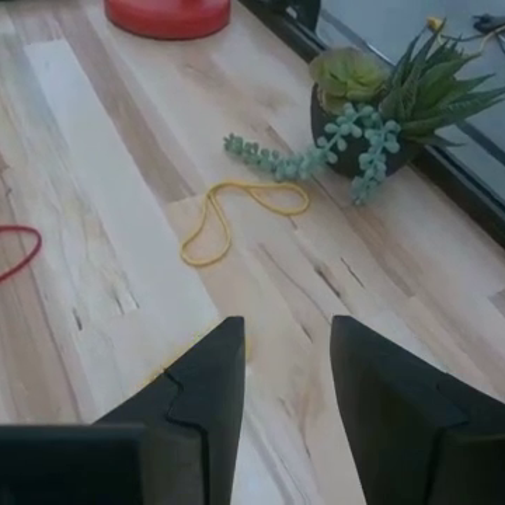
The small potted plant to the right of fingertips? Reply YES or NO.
YES
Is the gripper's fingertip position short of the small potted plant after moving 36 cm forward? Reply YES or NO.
NO
